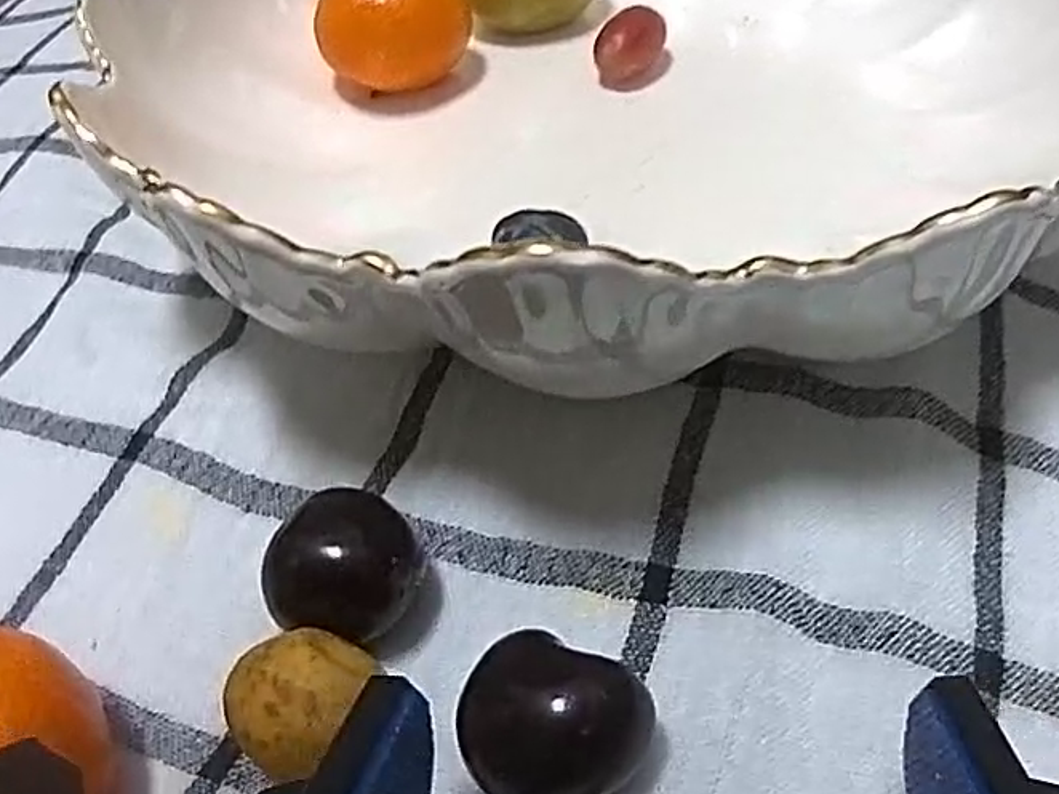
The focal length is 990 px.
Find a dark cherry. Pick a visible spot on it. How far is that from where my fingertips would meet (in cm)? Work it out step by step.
Where the fingertips would meet: pixel (676, 704), depth ≈ 12.9 cm
Dark cherry: pixel (559, 729), depth ≈ 13.2 cm
Forward = object depth − fingertip depth = 13.2 − 12.9 = 0.3 cm
Right of the fingertips ≈ -1.6 cm
Down from the fingertips ≈ 0.5 cm
Distance = √(forward² + right² + down²) = √(0.3² + (-1.6)² + 0.5²) = 1.7 cm
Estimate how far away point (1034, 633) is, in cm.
16.0
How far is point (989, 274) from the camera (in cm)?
14.9
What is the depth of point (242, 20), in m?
0.257
